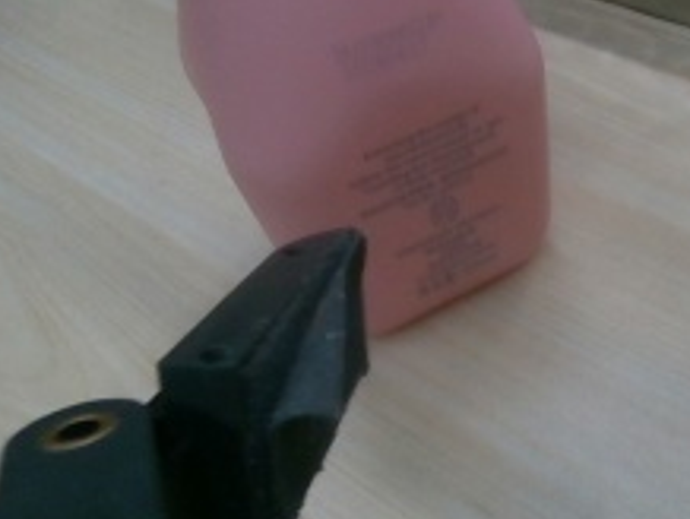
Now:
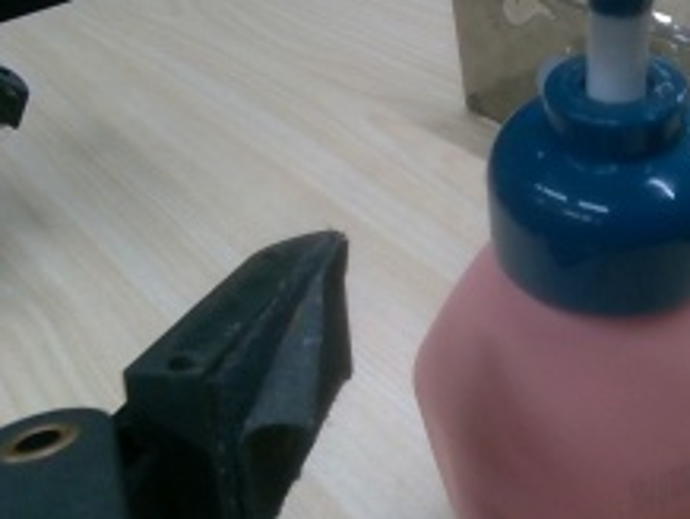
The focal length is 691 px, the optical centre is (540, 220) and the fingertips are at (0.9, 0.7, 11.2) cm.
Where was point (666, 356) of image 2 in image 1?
out of view
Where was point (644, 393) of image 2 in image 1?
out of view
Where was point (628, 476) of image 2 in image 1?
[329, 43]
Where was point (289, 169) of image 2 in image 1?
out of view
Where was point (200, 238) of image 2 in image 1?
[16, 52]
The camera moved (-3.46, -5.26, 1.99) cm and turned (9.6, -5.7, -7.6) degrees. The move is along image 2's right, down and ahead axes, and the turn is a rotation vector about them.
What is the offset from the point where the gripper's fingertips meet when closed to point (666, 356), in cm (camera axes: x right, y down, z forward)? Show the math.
In image 1: out of view, so can't triangulate
Depth ≈ 10.2 cm
Right of the camera = (x - centre x) × depth / focal length = (666 - 540) × 10.2 / 691 = 1.9 cm
Down from the camera = (y - centre y) × depth / focal length = (356 - 220) × 10.2 / 691 = 2.0 cm
From the fingertips = (right, down, depth) - fingertips = (1.9, 2.0, 10.2) - (0.9, 0.7, 11.2) = (1.0, 1.3, -1.0) cm
Is that point where the fingertips would close? yes
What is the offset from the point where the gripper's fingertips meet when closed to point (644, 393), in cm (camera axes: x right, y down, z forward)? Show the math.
In image 1: out of view, so can't triangulate
Depth ≈ 10.3 cm
Right of the camera = (x - centre x) × depth / focal length = (644 - 540) × 10.3 / 691 = 1.6 cm
Down from the camera = (y - centre y) × depth / focal length = (393 - 220) × 10.3 / 691 = 2.6 cm
From the fingertips = (right, down, depth) - fingertips = (1.6, 2.6, 10.3) - (0.9, 0.7, 11.2) = (0.7, 1.9, -0.9) cm
Is that point where the fingertips would close? maybe
